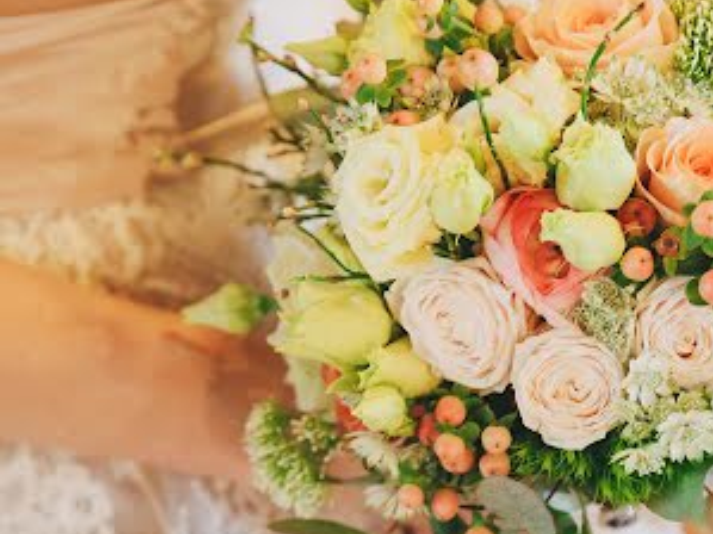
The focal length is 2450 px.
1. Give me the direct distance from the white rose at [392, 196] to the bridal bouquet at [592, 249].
6.6 centimetres.
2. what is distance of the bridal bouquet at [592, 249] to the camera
75.0 centimetres.
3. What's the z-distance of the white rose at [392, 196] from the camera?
76.7 centimetres.
